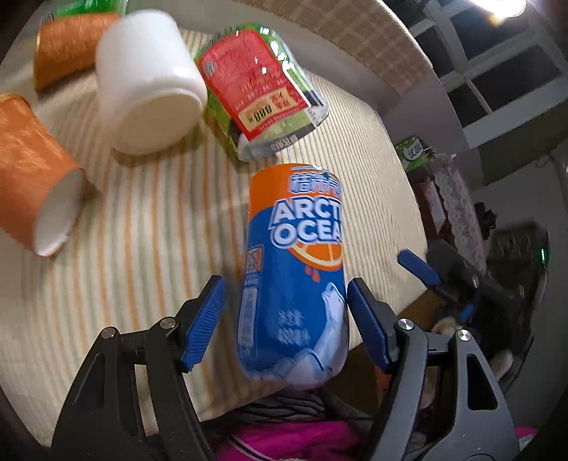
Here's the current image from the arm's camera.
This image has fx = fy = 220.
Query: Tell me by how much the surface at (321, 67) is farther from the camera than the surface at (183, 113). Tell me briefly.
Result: Looks like 23.1 cm.
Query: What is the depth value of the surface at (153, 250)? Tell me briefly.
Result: Roughly 11.6 cm from the viewpoint.
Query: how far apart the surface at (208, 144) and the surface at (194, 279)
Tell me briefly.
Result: I'd say 10.5 cm.
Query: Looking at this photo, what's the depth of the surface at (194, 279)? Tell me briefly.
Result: Its depth is about 12.6 cm.
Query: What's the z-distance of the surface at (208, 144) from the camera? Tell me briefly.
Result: 16.0 cm.
